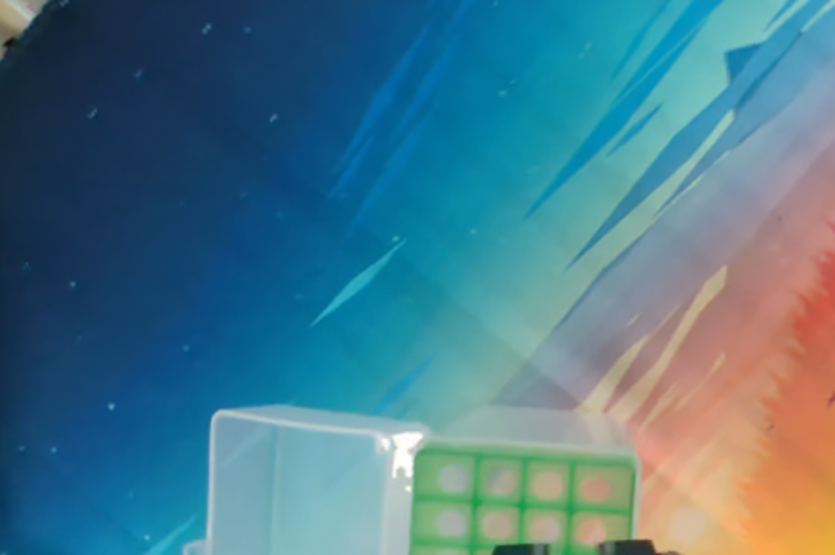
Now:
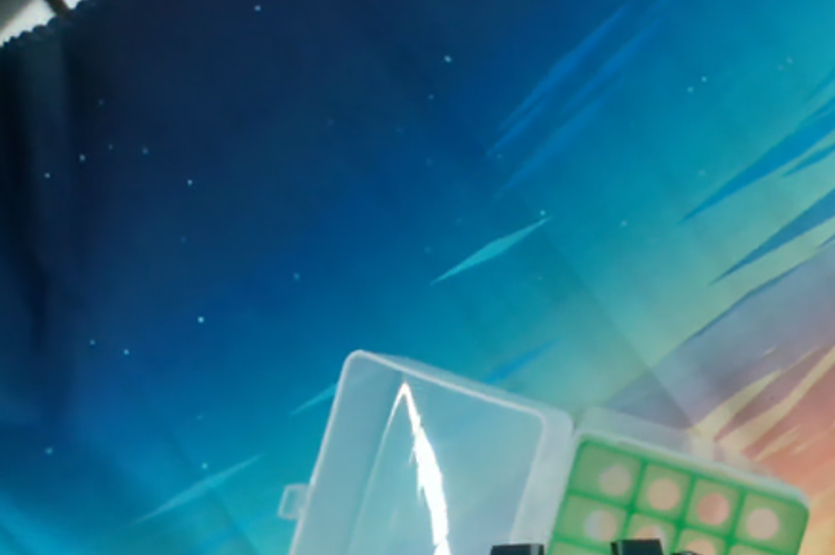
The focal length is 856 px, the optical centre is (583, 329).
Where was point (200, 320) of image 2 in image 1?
[109, 406]
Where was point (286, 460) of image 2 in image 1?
hidden
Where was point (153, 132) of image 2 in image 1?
[27, 247]
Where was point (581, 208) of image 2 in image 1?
[429, 226]
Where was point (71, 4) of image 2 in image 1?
out of view
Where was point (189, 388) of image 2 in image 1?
[114, 472]
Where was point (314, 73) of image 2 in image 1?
[157, 159]
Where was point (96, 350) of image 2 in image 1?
[24, 456]
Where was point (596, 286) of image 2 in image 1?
[460, 295]
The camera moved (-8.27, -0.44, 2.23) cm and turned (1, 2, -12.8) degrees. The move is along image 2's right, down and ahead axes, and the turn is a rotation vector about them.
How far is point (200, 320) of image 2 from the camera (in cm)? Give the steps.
Same point in image 1: (109, 406)
Lens distortion: small
Without the rotation = (109, 406) rotated by (-1, -2, 12.8) degrees = (62, 310)
Shift in x = 62 - 200 = -138 px
Pixels from centre = 62 - 583 = -521 px
Depth = (focal length × move right - pixels from centre × move ahead) / shift = (856 × (-8.27) - (-521) × 2.23) / (-138) = (-7079.12 - (-1161.83)) / (-138) = -5917.29 / (-138) = 42.9 cm
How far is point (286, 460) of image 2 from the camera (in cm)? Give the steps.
Same point in image 1: hidden, so can't triangulate
Depth by eye ≈ 43.3 cm
